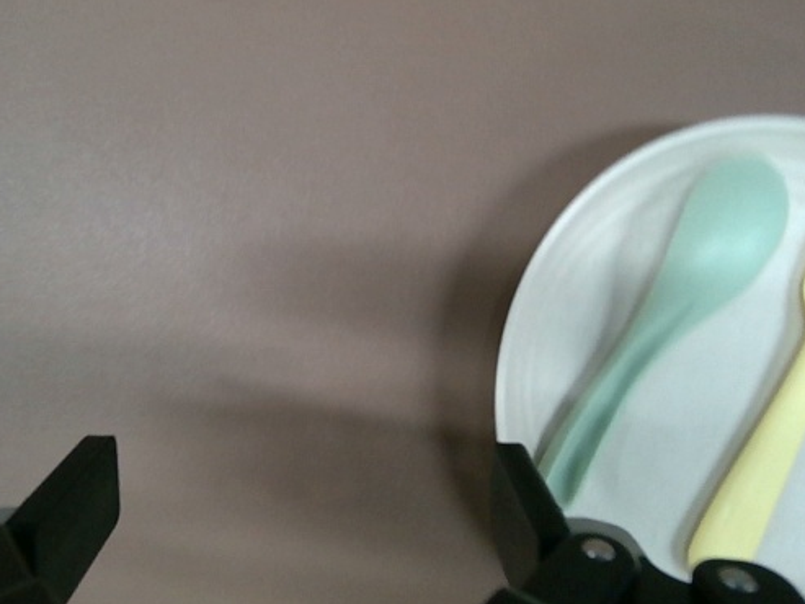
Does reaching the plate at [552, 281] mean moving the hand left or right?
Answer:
right
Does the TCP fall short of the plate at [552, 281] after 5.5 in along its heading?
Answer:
nope
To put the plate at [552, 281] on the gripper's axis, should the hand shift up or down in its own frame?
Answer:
up
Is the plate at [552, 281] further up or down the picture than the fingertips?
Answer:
up
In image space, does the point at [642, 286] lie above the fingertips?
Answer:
yep
